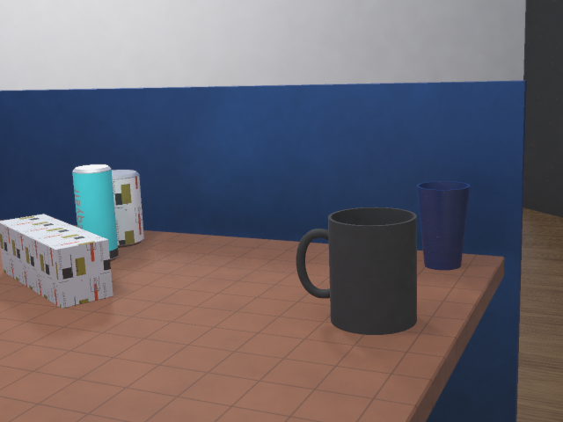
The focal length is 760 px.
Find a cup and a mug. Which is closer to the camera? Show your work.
Cup: pixel (442, 222), depth ≈ 95.3 cm
Mug: pixel (368, 269), depth ≈ 74.8 cm
Compare the depths: 74.8 < 95.3
Closer: mug
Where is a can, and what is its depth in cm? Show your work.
Location: (96, 203)
Edges: (77, 215), (114, 211)
Size in pixels = √((114 − 77)² + (215 − 211)²) = 37 px
Real size ≈ 5.1 cm
Depth = focal length × real size ÷ size in pixels = 760 × 5.1 ÷ 37 = 104.8 cm
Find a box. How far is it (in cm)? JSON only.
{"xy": [56, 259], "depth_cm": 86.6}
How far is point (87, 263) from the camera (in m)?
0.89
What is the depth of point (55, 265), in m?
0.87
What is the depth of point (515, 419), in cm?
115.6
